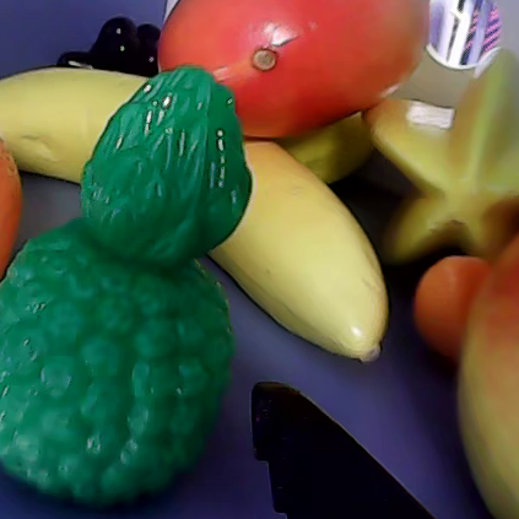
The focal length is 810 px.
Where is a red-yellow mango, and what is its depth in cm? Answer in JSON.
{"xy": [302, 43], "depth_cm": 18.0}
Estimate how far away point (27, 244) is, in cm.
12.5
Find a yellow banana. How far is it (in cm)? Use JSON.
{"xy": [302, 258], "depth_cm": 18.3}
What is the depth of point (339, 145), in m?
0.269
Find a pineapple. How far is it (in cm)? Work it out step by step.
Pixel: (106, 379)
Edge pixels: (58, 495), (200, 69)
Apparent span = sqrt((200 - 58)^2 + (495 - 69)^2) = 449 px
Real span ≈ 6.9 cm
Depth = focal length * real span / apparent span = 810 * 6.9 / 449 = 12.4 cm
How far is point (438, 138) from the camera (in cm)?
19.9
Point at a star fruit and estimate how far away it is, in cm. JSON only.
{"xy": [469, 172], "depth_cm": 18.6}
